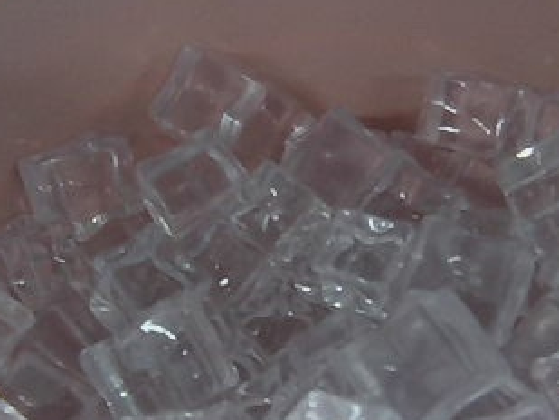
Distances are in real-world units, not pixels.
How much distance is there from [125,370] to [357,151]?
0.267 ft

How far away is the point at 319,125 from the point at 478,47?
48 mm

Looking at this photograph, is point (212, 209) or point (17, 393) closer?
point (17, 393)

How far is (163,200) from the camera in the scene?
214mm

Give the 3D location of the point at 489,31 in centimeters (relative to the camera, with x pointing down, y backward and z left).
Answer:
(-4.7, -22.5, -5.5)

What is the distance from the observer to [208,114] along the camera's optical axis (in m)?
0.24

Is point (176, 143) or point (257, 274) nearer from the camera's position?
point (257, 274)

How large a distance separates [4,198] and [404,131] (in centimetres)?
11.2

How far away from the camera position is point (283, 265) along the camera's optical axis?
0.21 meters

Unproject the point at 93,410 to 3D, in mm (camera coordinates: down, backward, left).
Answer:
(46, -190, 43)

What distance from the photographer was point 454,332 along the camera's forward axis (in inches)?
6.95

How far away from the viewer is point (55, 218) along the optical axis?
0.21 metres

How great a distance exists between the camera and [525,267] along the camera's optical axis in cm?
18.8

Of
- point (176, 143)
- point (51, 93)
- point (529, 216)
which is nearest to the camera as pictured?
point (529, 216)

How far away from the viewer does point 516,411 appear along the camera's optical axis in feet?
0.50

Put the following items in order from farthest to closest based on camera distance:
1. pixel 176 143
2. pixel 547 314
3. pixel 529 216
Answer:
1. pixel 176 143
2. pixel 529 216
3. pixel 547 314

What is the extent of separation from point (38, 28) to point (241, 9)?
0.06 metres

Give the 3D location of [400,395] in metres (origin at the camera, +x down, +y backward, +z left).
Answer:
(0.037, -0.168, -0.024)

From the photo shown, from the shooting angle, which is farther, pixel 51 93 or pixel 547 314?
pixel 51 93

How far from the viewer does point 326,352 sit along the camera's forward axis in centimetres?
19.6

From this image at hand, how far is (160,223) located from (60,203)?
2.6 centimetres

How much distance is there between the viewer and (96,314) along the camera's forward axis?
0.20m

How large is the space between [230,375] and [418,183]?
0.07 m
